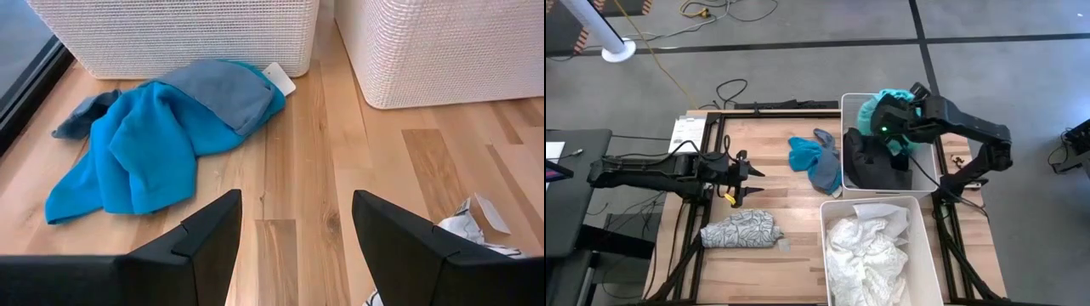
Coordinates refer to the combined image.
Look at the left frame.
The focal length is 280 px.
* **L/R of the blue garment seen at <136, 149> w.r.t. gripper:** left
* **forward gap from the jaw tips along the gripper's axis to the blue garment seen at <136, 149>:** 16.2 cm
